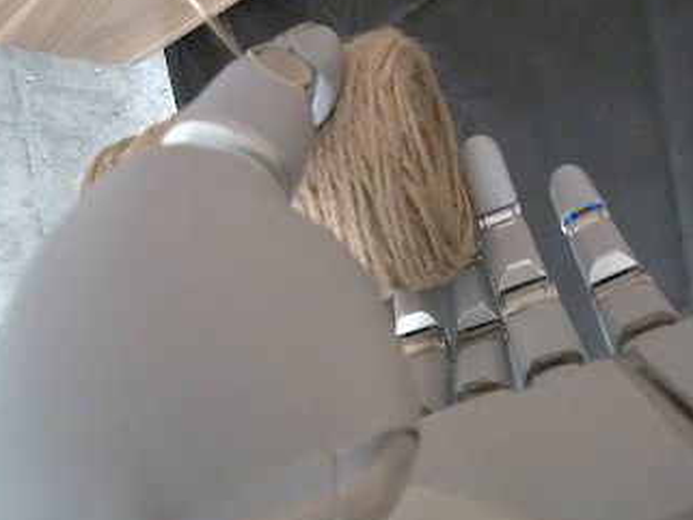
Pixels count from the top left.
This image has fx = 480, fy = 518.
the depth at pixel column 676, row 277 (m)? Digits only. 0.323
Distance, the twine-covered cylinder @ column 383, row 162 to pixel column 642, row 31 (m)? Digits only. 0.318
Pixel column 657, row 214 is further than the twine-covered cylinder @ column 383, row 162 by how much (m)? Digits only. 0.213
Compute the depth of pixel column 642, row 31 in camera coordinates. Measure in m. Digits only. 0.323
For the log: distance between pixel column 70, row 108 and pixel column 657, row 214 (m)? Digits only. 0.803
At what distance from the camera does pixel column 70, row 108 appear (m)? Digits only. 0.790
